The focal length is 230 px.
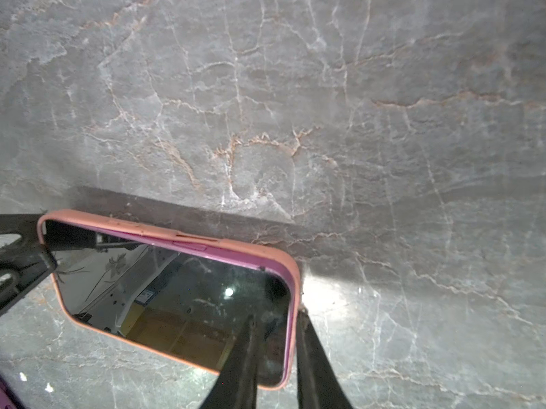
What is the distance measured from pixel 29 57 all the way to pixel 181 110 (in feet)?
0.313

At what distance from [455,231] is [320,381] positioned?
0.075 m

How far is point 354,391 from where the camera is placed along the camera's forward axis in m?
0.125

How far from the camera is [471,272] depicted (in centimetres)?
9.5

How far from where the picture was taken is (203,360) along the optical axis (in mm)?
134

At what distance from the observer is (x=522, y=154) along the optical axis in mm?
81

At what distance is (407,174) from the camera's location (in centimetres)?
9.2

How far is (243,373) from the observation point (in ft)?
0.223

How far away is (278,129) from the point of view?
10.1 centimetres

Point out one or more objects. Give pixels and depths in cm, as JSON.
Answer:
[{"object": "phone", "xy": [174, 304], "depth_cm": 13.2}, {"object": "pink case", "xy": [167, 232], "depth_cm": 11.9}]

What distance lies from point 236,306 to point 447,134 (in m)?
0.119

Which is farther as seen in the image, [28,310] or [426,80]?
[28,310]

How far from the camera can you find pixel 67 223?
0.128 meters

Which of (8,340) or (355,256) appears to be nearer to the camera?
(355,256)

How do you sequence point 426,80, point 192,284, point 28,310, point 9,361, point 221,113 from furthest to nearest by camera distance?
1. point 9,361
2. point 28,310
3. point 192,284
4. point 221,113
5. point 426,80

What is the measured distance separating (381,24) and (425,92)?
2.8cm

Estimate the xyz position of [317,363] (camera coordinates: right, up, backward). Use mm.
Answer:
(14, -46, -73)

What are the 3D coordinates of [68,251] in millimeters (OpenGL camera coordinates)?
(-117, -25, -136)
